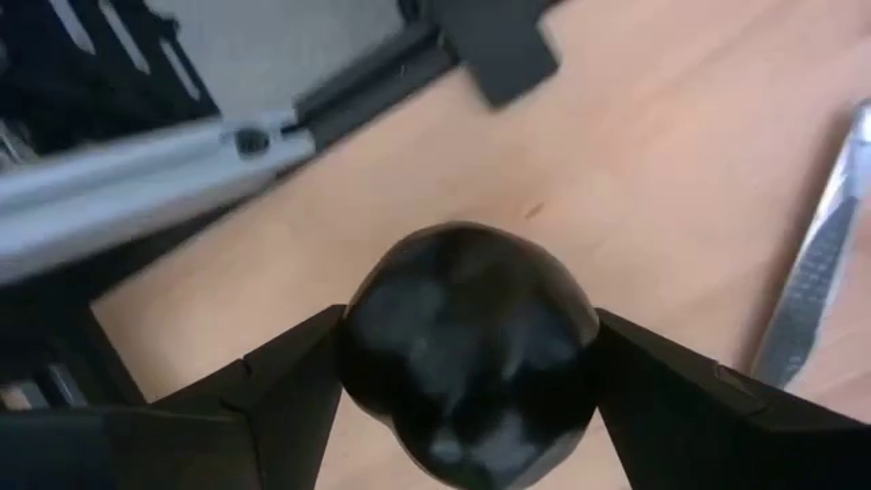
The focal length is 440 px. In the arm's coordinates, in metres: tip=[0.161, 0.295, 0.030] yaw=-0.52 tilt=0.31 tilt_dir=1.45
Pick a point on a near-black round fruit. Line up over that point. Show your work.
Near-black round fruit: at (468, 346)
Spot straight below the gripper: (474, 323)
Error right in the picture ≈ 0.000 m
Error up in the picture ≈ 0.004 m
Picture right, in the arm's axes = (cos(yaw), sin(yaw)) = (cos(-0.52), sin(-0.52)) = (0.868, -0.497)
Picture up, in the arm's axes = (-sin(yaw), cos(yaw)) = (0.497, 0.868)
Move = error right × picture right + error up × picture up = 0.000 × (0.868, -0.497) + 0.004 × (0.497, 0.868) = (0.002, 0.003) m
Goal = tip + move = (0.161, 0.295) + (0.002, 0.003) = (0.163, 0.298) m
Distance to move = √(0.002² + 0.003²) = 0.004 m
Lined up already (within 0.02 m)? 0.004 < 0.02, so yes
